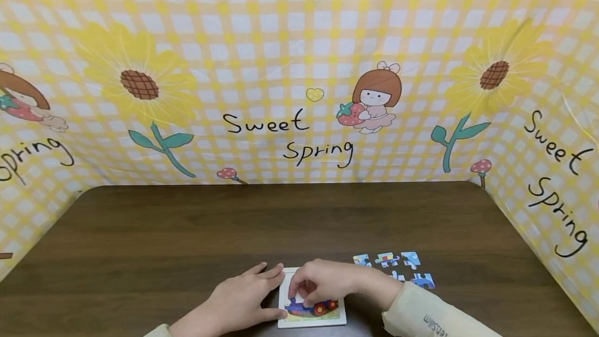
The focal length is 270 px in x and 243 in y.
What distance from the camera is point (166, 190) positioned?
68.8 cm

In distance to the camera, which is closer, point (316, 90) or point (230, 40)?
point (230, 40)

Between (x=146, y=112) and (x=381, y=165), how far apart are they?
1.657ft

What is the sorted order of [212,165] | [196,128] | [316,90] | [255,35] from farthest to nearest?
[212,165] → [196,128] → [316,90] → [255,35]

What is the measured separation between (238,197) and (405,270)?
1.368 feet

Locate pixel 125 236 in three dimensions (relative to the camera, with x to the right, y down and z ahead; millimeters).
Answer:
(-354, 155, 558)

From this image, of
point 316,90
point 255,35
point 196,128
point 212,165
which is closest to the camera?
point 255,35

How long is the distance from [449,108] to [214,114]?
0.46m

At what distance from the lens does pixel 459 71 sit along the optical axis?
18.45 inches

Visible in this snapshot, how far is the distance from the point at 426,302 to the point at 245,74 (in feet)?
1.49

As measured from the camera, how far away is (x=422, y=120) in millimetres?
544

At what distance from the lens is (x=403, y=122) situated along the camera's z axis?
54.4 centimetres

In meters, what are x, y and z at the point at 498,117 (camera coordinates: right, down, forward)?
(0.434, -0.123, 0.560)

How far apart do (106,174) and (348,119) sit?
0.59m

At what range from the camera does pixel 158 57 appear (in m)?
0.42

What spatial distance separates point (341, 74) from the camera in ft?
1.52

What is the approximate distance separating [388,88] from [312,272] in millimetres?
379

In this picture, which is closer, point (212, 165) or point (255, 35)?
point (255, 35)

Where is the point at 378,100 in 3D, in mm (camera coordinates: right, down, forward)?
(151, -144, 508)

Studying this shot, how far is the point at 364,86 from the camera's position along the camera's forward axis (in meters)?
0.49

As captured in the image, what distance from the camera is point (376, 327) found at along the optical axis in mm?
402

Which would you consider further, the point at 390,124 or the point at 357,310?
the point at 390,124

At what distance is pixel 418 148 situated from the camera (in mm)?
601
